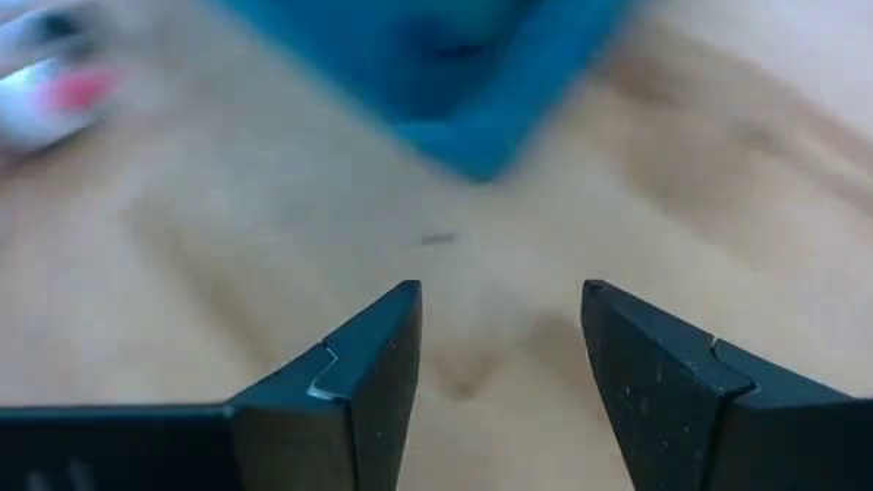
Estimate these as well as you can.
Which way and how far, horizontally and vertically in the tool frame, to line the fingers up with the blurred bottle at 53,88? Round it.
Left by 0.18 m and up by 0.04 m
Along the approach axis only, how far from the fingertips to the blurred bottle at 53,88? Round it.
0.10 m
